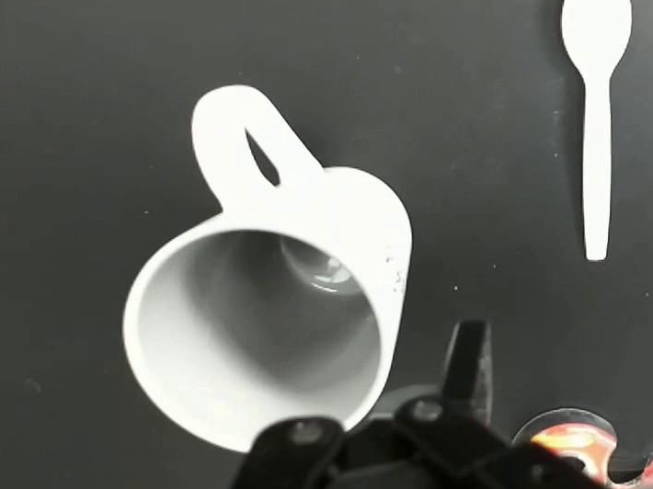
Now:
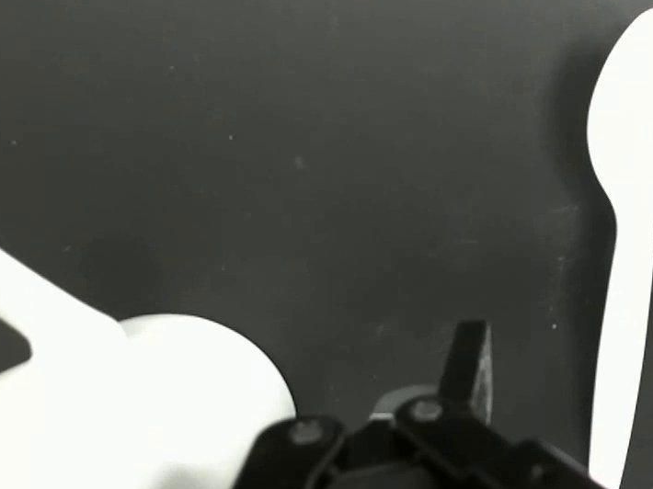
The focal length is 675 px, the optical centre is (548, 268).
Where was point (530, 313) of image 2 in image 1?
[539, 148]
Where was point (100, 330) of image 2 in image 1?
[312, 163]
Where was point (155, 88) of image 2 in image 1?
[314, 32]
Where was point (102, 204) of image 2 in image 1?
[290, 103]
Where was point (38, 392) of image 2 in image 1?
[301, 185]
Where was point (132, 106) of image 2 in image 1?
[303, 43]
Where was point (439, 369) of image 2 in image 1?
[489, 188]
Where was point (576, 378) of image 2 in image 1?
[571, 186]
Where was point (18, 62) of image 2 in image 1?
[239, 24]
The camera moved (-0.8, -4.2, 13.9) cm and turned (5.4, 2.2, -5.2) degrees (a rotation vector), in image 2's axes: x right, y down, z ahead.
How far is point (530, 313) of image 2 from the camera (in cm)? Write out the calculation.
Match in image 1: (539, 148)
Lens distortion: small
With the camera's turn undone = (539, 148) rotated by (-5.4, -2.2, 5.2) degrees = (521, 211)
Disparity in y = 211 - 313 = -102 px
Pixels from centre = 211 - 268 = -57 px
Depth = (focal length * move down - pixels from centre * move ahead) / disparity = (675 * (-4.2) - (-57) * 13.9) / (-102) = (-2835 - (-792.3)) / (-102) = -2042.7 / (-102) = 20.0 cm
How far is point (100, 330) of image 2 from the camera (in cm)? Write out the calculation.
Match in image 1: (312, 163)
Lens distortion: small
With the camera's turn undone = (312, 163) rotated by (-5.4, -2.2, 5.2) degrees = (293, 204)
Disparity in x = 293 - 100 = 193 px
Pixels from centre = 293 - 548 = -255 px
Depth = (focal length * move right - pixels from centre * move ahead) / disparity = (675 * (-0.8) - (-255) * 13.9) / 193 = (-540 - (-3544.5)) / 193 = 3004.5 / 193 = 15.6 cm
